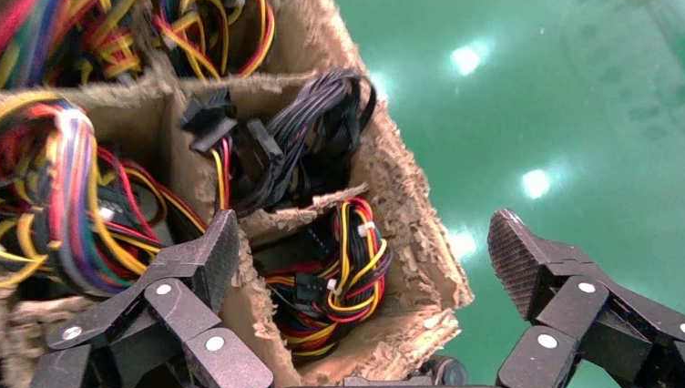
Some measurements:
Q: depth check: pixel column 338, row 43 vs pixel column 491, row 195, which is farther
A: Pixel column 491, row 195
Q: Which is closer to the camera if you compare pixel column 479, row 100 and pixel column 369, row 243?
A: Pixel column 369, row 243
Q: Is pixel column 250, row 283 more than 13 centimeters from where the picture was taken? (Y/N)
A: Y
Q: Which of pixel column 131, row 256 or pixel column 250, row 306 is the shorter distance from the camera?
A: Pixel column 131, row 256
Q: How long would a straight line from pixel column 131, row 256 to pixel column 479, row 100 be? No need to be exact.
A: Approximately 39 centimeters
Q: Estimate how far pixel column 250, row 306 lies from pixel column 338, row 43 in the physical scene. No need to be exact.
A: Approximately 15 centimeters
